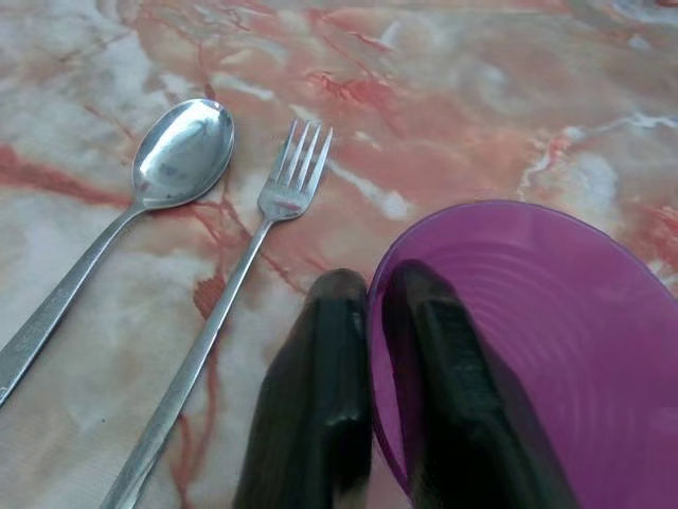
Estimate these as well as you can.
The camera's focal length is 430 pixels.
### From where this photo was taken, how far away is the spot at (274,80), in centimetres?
24.9 cm.

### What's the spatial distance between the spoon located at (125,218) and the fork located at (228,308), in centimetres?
6.3 cm.

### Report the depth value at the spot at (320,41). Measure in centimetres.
27.5 cm.

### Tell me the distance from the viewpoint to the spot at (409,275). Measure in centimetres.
9.1 cm.

